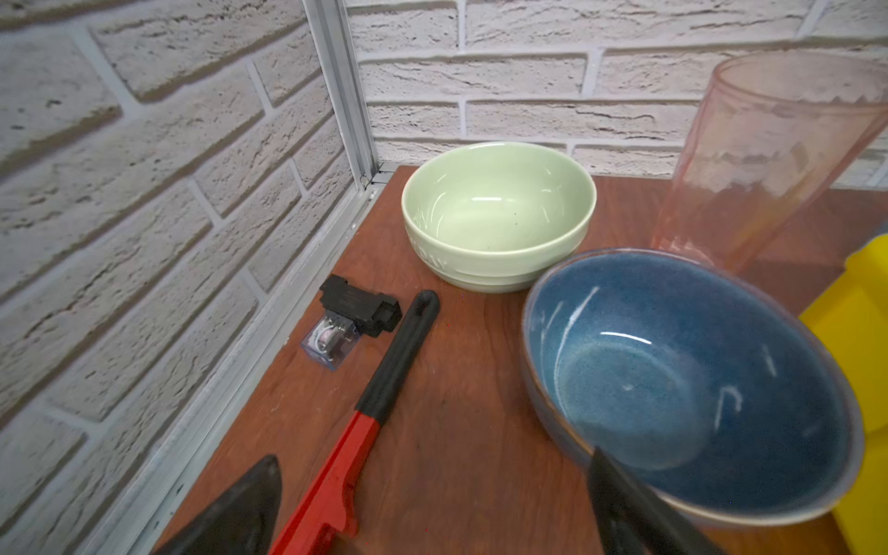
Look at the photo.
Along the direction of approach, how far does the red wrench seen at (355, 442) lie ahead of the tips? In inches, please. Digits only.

2.9

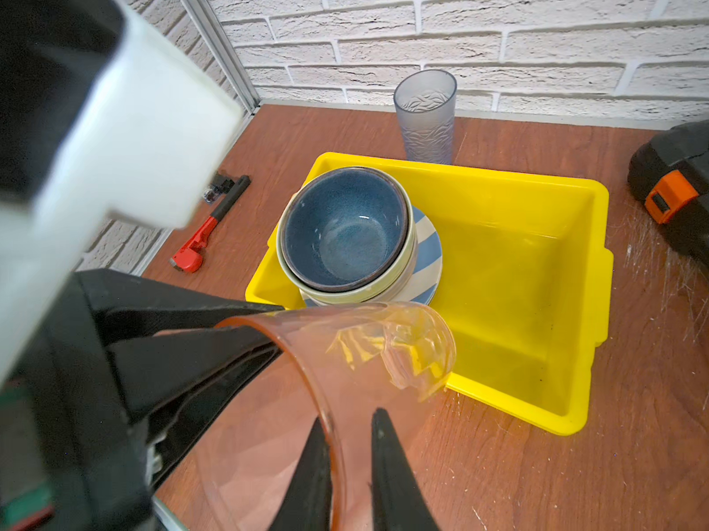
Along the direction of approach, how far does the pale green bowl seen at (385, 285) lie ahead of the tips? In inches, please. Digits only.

7.8

